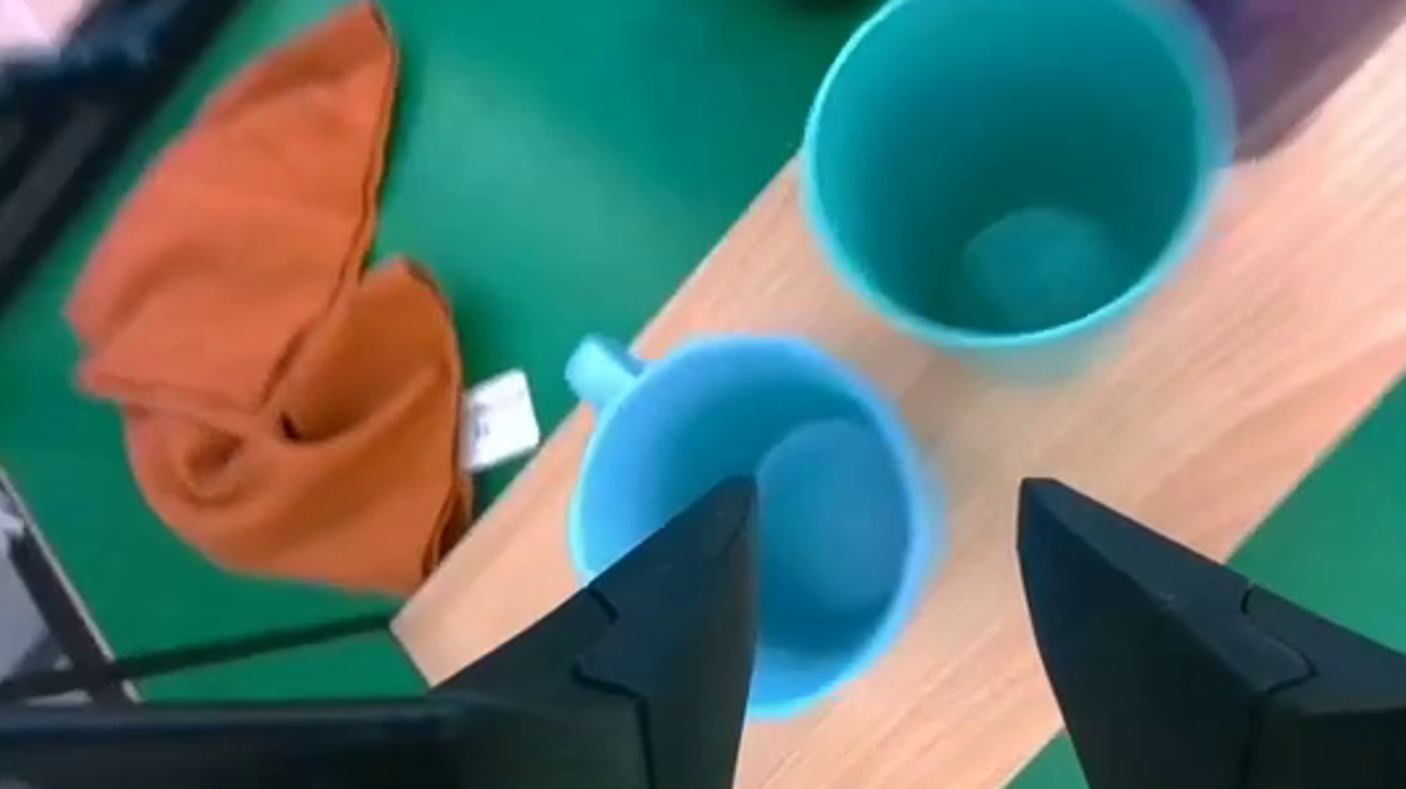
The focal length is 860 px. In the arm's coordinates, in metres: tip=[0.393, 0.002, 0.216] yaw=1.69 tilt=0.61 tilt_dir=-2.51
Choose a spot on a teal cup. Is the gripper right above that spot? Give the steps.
Teal cup: at (1006, 149)
Where the gripper would land: (1056, 518)
Offset right in the picture ≈ -0.001 m
Offset up in the picture ≈ 0.100 m
Picture right, in the arm's axes = (cos(yaw), sin(yaw)) = (cos(1.69), sin(1.69)) = (-0.119, 0.993)
Picture up, in the arm's axes = (-sin(yaw), cos(yaw)) = (-0.993, -0.119)
Move = offset right × picture right + offset up × picture up = -0.001 × (-0.119, 0.993) + 0.100 × (-0.993, -0.119) = (-0.099, -0.013) m
Target = tip + move = (0.393, 0.002) + (-0.099, -0.013) = (0.294, -0.011) m
Distance to move = √((-0.099)² + (-0.013)²) = 0.100 m
Lined up (within 0.02 m)? 0.100 ≥ 0.02, so no
